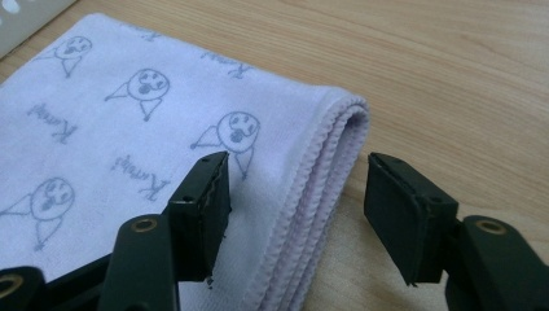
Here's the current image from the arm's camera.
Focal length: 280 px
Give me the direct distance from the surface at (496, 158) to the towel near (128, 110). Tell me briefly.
Roughly 0.16 m in a straight line.
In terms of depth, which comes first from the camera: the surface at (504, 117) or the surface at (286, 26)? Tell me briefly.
The surface at (504, 117) is closer.
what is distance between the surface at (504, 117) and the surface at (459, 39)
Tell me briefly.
They're about 0.05 m apart.
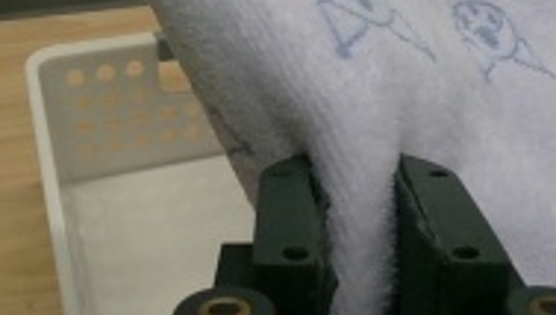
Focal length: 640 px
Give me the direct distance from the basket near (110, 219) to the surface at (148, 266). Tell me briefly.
Roughly 0.04 m in a straight line.
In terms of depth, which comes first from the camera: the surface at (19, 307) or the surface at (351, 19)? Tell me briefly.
The surface at (351, 19) is closer.
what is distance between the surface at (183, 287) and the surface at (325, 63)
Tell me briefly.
They're about 0.24 m apart.
